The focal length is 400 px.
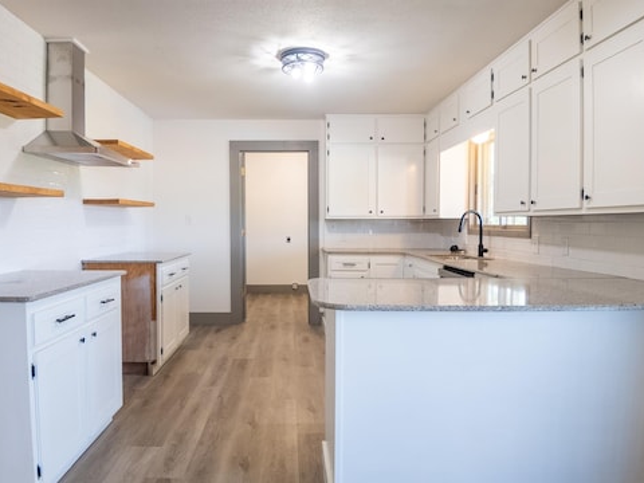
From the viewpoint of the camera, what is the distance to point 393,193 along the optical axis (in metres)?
4.53

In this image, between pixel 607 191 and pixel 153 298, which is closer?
pixel 607 191

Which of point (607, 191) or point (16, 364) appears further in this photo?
point (607, 191)

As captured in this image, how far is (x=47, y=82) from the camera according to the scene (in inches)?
99.7

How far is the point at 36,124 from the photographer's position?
2.42m

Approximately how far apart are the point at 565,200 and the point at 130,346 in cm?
314

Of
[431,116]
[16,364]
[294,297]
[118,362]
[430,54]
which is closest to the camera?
[16,364]

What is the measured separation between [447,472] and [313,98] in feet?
10.6

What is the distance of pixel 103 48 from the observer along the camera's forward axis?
8.73 feet

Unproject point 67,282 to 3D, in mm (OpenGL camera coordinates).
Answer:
(-1271, -204, -1925)

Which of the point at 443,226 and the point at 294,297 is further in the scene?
the point at 294,297

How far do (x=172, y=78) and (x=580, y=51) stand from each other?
2.79m

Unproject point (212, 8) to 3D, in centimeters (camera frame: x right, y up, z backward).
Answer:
(-61, 130, -221)

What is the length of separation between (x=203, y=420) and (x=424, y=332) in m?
1.62

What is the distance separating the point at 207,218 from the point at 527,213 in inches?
130

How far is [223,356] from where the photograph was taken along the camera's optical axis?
12.0 feet

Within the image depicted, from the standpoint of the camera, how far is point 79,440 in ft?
6.46

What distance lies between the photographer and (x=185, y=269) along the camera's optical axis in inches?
157

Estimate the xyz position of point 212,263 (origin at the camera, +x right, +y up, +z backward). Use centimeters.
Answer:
(-129, -26, -465)

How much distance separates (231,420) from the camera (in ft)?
8.15

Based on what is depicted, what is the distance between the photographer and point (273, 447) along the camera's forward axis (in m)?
2.21

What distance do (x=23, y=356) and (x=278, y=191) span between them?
5.52m

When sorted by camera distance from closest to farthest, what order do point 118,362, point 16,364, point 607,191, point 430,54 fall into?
1. point 16,364
2. point 607,191
3. point 118,362
4. point 430,54
